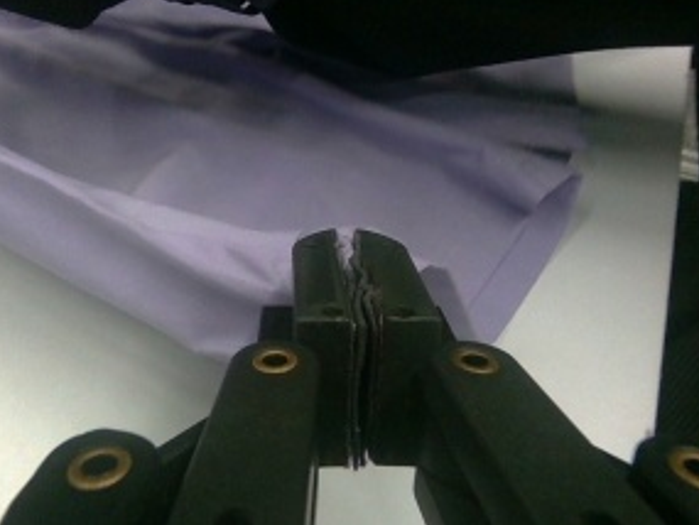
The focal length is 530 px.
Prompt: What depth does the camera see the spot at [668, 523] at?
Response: The depth is 5.5 cm.

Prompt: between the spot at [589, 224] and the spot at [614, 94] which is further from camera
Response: That would be the spot at [614, 94].

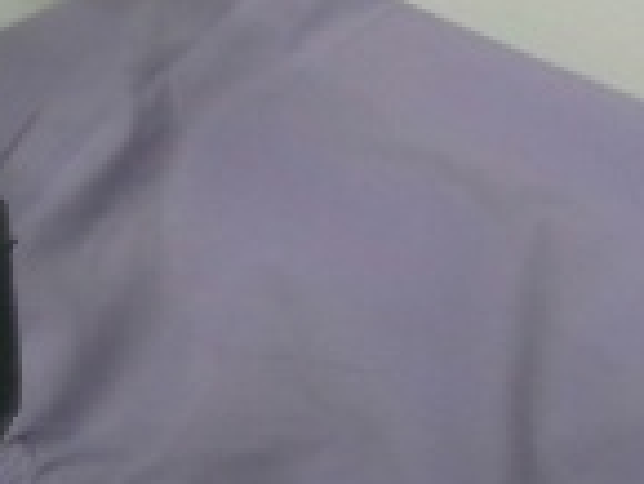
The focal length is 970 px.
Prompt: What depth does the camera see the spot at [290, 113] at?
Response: The depth is 27.4 cm.

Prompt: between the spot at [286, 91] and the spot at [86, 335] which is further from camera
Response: That would be the spot at [286, 91].

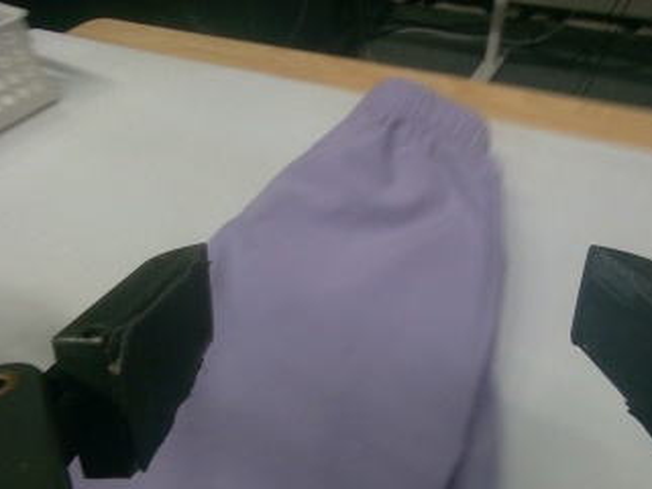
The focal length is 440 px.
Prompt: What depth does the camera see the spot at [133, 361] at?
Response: The depth is 6.7 cm.

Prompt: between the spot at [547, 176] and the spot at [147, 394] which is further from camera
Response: That would be the spot at [547, 176].

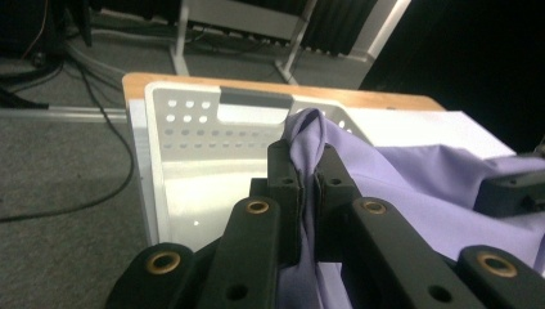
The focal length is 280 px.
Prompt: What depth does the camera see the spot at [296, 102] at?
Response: The depth is 29.4 cm.

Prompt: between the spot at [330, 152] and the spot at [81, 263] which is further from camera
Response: That would be the spot at [81, 263].

